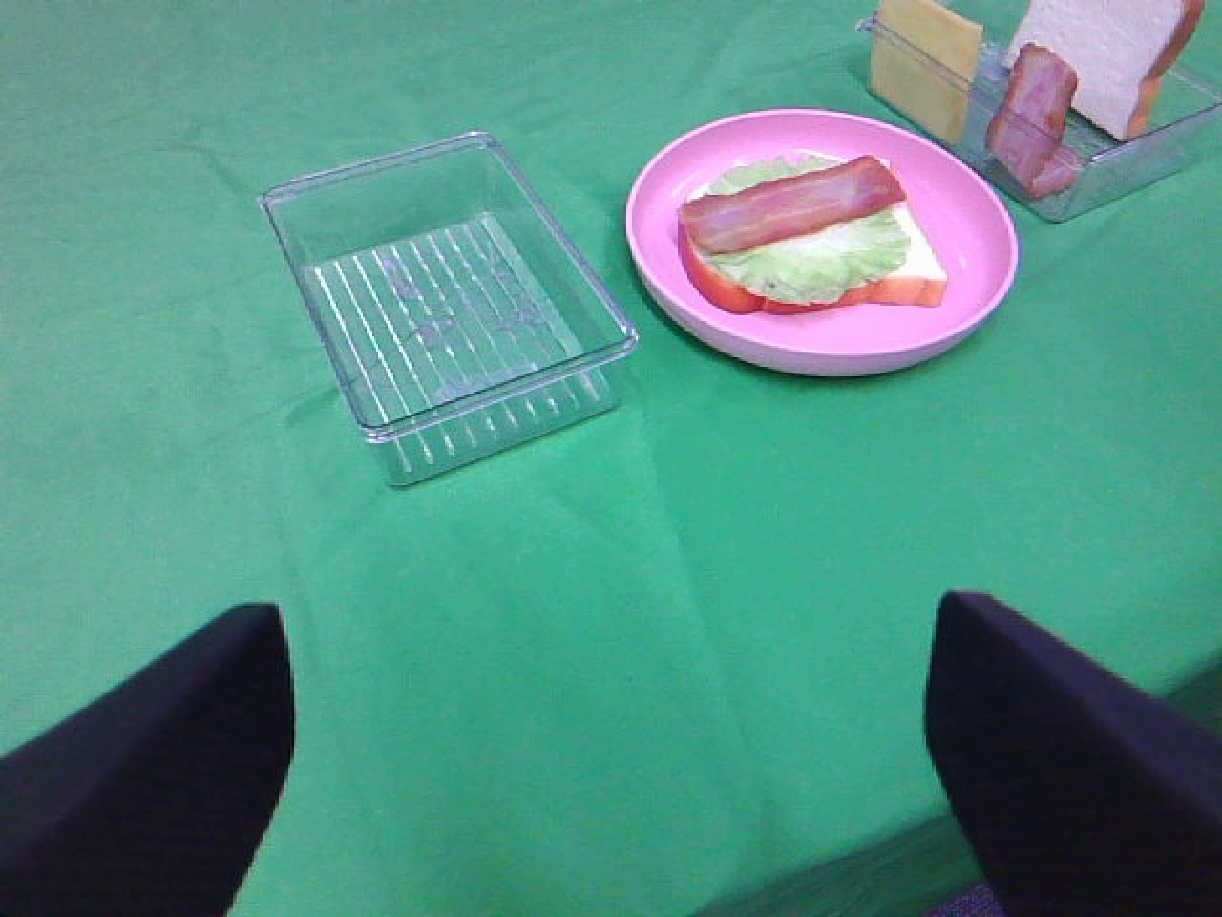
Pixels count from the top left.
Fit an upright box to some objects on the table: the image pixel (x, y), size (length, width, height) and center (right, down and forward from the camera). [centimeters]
clear plastic tray: [457, 319]; [19.2, 13.2, 5.1]; [-8.4, -8.5, 48.4] cm

